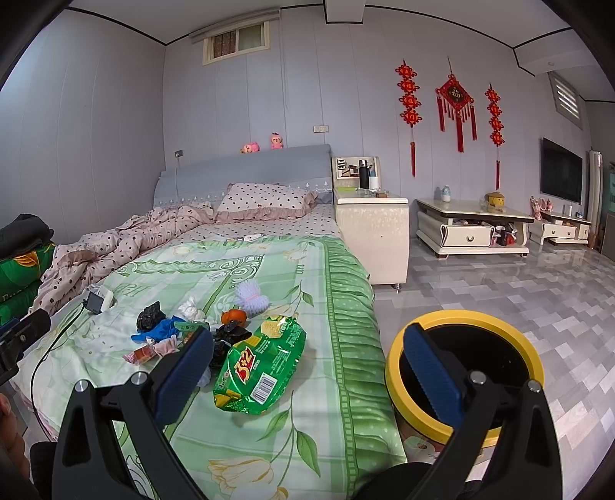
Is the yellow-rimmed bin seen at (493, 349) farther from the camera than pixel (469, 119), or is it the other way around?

Pixel (469, 119) is the farther one.

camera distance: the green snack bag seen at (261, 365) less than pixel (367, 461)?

no

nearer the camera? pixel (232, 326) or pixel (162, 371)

I'd say pixel (162, 371).

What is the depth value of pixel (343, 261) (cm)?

Around 71.2 cm.

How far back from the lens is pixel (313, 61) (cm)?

Roughly 188.9 cm.

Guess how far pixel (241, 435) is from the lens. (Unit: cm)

22.3 cm.

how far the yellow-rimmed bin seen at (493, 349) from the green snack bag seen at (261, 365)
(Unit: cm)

They're about 40.7 cm apart.

